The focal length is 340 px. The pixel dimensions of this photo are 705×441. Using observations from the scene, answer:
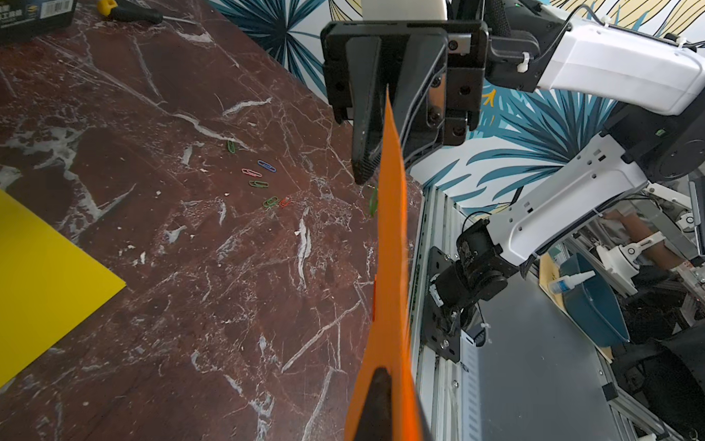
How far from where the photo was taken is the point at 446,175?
809mm

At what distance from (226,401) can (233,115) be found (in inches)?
14.86

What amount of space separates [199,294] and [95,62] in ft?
1.04

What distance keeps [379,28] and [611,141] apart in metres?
0.36

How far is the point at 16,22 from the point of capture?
0.38 m

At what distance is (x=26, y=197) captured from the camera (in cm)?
33.4

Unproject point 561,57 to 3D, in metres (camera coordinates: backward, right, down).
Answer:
(-0.269, 0.182, -0.133)

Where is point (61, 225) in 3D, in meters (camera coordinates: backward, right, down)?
(-0.337, -0.253, 0.001)

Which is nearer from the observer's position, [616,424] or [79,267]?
[79,267]

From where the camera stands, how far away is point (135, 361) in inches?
12.36

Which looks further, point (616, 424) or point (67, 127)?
point (616, 424)

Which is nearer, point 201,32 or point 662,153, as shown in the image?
point 662,153

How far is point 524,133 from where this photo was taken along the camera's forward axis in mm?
702

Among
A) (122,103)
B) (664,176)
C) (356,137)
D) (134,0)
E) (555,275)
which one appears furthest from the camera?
(555,275)

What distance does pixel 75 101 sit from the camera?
410 mm

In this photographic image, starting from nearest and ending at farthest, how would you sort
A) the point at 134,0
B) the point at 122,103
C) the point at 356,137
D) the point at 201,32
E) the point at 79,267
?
the point at 356,137
the point at 79,267
the point at 122,103
the point at 134,0
the point at 201,32

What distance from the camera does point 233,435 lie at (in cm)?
32.4

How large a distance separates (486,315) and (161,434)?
1.709 feet

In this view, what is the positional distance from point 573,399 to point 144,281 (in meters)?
0.72

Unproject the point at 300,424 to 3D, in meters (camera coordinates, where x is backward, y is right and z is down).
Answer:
(-0.358, -0.047, 0.180)

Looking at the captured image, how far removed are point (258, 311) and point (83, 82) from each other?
0.33 meters

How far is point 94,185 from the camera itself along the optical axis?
37.2 cm

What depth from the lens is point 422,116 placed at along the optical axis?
19.3 cm
